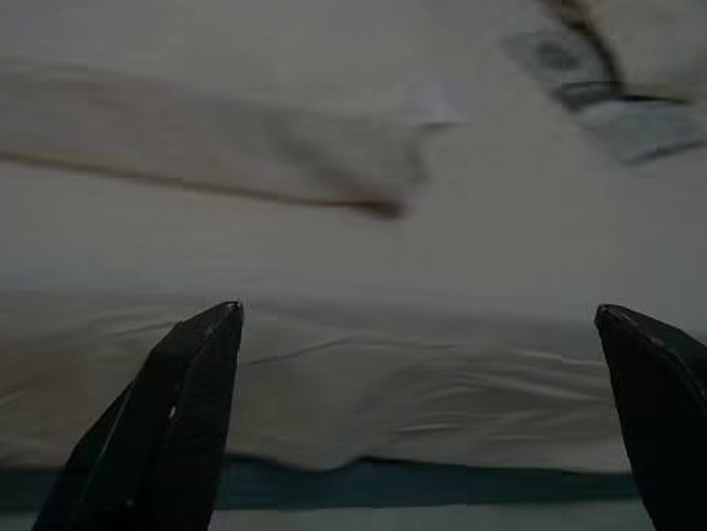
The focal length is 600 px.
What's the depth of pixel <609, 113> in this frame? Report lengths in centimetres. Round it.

around 60 centimetres

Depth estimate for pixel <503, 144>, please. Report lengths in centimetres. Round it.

around 55 centimetres

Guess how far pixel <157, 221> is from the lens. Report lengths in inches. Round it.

around 17 inches

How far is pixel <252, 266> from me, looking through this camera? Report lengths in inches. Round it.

around 16 inches

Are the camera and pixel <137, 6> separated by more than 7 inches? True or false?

true

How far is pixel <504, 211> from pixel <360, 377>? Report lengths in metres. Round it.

around 0.18 metres

